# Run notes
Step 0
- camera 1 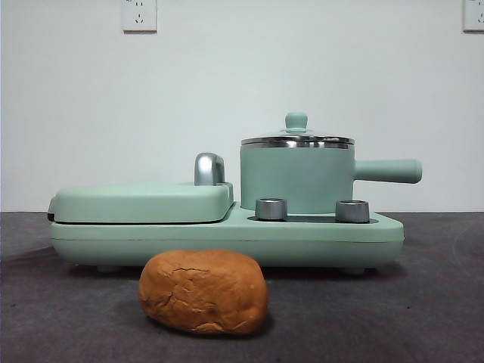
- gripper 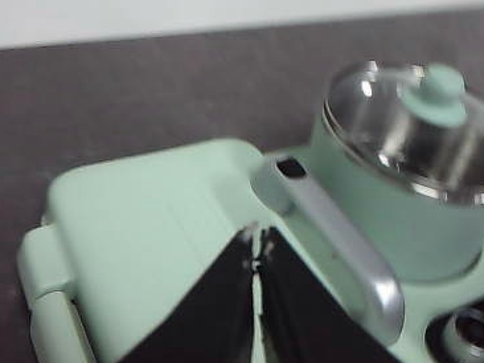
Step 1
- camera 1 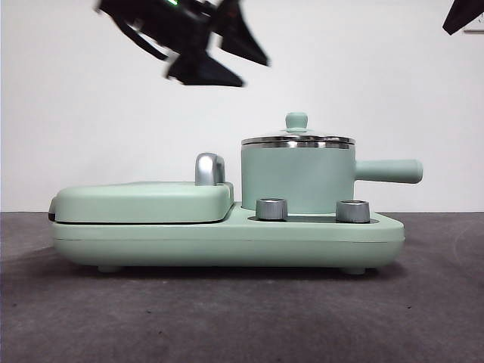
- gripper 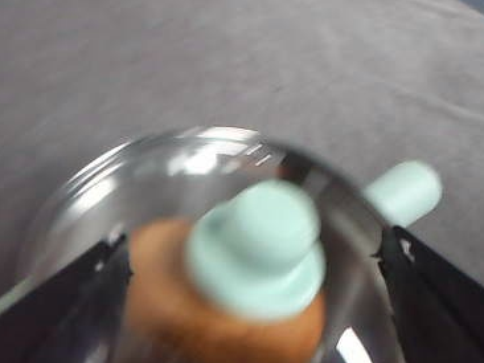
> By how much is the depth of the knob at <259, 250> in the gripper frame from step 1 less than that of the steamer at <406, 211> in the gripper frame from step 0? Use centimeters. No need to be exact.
20 centimetres
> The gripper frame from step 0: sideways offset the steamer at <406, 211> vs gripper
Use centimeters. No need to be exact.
right by 10 centimetres
